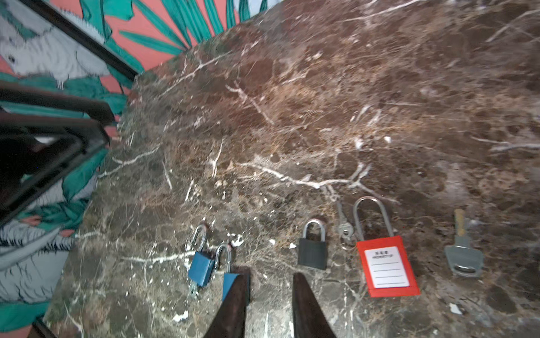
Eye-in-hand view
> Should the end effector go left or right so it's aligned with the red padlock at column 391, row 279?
right
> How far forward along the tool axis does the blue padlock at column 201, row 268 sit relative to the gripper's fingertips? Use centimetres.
12.7
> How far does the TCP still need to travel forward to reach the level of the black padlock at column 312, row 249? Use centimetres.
9.3
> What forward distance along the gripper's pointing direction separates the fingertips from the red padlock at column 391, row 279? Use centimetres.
4.7
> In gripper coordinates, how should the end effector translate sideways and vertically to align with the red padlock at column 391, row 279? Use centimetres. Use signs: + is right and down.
11.0, 6.4
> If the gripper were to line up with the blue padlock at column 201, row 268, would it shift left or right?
left
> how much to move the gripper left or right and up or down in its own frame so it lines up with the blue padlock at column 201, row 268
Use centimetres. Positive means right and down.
-9.4, 14.8
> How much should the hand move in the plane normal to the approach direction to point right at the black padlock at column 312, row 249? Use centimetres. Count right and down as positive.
5.2, 7.8
